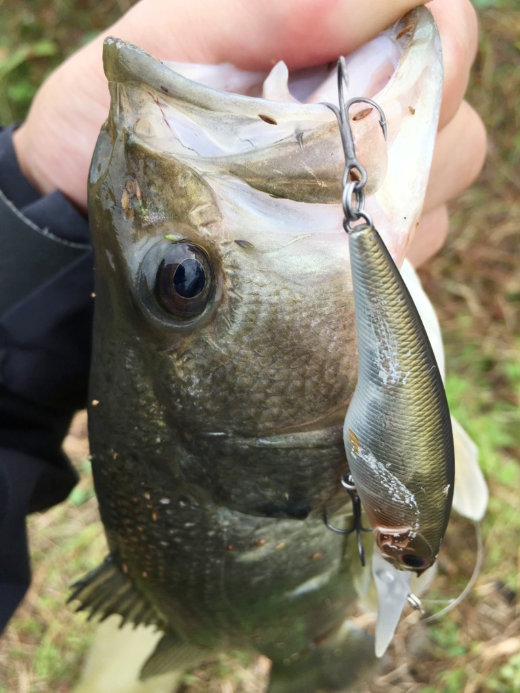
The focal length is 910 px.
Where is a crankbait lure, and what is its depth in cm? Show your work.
Position in the image: (394, 400)
Edges: (344, 63), (385, 645)
Span in the image = √((385 − 344)² + (645 − 63)²) = 583 px
Physical span ≈ 10.3 cm
Distance from the camera = focal length × physical span / span in the image = 910 × 10.3 / 583 = 16.1 cm
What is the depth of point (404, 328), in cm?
15.3
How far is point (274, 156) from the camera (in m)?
0.165
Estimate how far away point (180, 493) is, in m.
0.200
